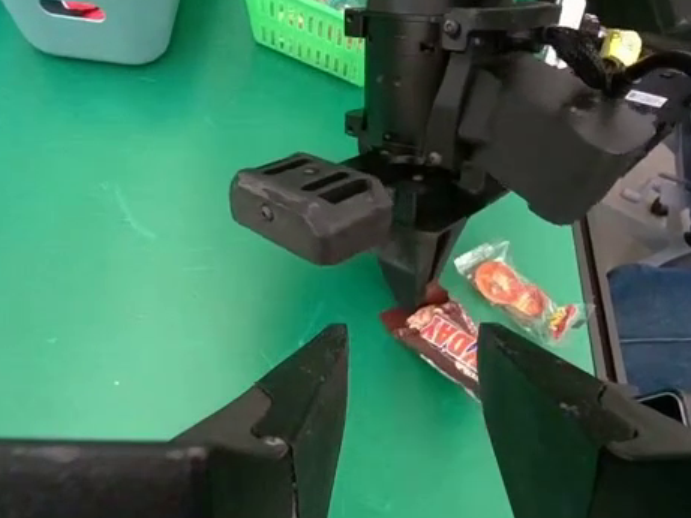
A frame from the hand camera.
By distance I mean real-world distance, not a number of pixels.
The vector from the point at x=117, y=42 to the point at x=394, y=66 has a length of 0.207 m.
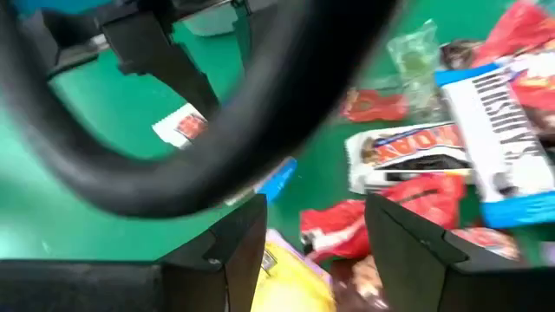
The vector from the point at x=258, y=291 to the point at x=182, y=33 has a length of 0.271 m.
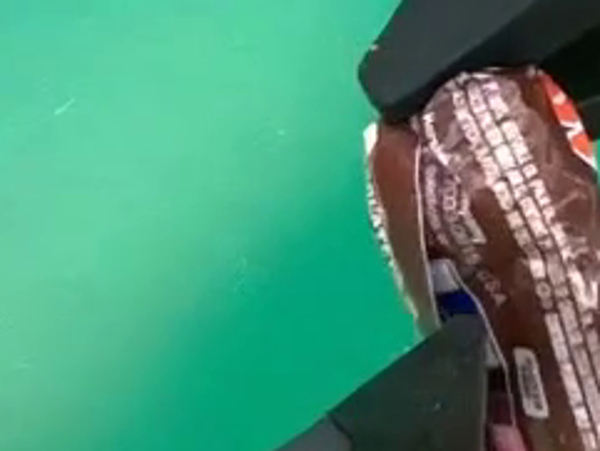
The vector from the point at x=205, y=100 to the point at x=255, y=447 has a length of 0.116 m.
